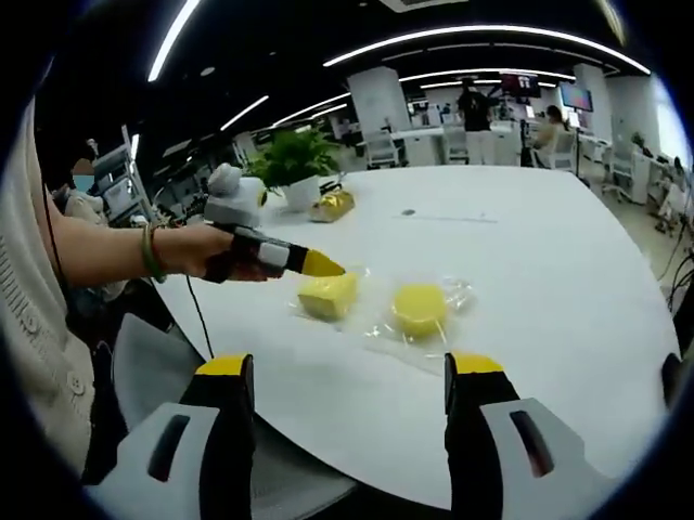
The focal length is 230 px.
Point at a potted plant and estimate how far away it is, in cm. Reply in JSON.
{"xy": [293, 163], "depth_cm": 74.8}
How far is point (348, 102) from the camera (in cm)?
453.5
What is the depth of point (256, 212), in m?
0.259
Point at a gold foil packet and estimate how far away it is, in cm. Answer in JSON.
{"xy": [333, 205], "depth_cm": 71.5}
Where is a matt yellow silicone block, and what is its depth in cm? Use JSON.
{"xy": [326, 298], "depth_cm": 35.3}
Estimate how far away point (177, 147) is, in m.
4.005
